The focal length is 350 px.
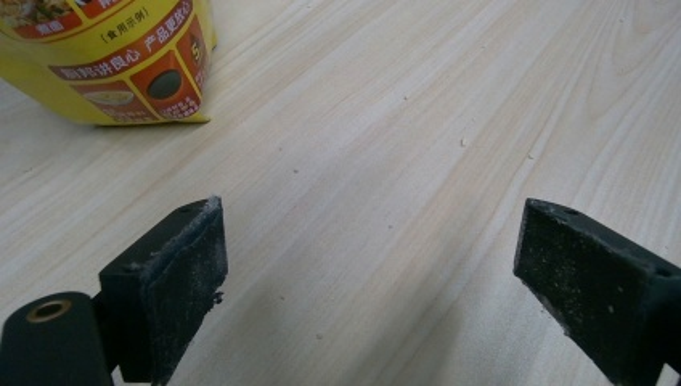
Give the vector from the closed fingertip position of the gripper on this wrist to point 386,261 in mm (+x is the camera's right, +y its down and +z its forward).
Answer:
(7, 17, 11)

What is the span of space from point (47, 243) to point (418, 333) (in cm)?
13.0

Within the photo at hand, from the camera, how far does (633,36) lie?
0.195m

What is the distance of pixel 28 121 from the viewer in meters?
0.143

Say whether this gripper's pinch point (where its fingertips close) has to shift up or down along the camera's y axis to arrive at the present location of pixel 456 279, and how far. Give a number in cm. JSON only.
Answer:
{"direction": "down", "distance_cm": 2.3}

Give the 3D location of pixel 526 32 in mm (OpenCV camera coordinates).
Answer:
(102, -88, 191)

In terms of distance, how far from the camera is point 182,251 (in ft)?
0.230

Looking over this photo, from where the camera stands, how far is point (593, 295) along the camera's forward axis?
6.9 centimetres

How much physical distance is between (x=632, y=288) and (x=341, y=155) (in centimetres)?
10.3

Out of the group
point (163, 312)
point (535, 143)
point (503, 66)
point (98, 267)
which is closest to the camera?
point (163, 312)

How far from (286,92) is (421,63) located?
0.069 meters

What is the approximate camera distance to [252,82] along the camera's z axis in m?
0.161

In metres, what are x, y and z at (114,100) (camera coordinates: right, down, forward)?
(-0.075, -0.031, 0.115)

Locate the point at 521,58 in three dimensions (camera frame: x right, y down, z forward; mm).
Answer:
(94, -70, 180)

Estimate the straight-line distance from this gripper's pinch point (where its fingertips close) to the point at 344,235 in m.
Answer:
0.019

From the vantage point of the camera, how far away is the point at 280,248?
12.4cm

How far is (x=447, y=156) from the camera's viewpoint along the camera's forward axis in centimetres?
14.8

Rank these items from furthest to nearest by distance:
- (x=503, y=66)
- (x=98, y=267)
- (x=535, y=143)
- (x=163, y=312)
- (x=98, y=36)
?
(x=503, y=66) → (x=535, y=143) → (x=98, y=267) → (x=98, y=36) → (x=163, y=312)

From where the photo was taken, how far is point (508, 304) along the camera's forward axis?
120 millimetres

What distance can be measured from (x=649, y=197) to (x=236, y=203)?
169 millimetres

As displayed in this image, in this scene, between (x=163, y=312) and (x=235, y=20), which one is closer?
(x=163, y=312)

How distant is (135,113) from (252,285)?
0.075 meters

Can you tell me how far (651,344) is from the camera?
6.0 centimetres

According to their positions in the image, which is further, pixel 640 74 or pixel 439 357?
pixel 640 74

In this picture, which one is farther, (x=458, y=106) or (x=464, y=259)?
(x=458, y=106)

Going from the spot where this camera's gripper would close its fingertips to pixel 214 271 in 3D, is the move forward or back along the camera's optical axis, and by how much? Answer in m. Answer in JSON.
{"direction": "back", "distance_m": 0.028}

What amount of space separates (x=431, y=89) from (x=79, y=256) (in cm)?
15.8
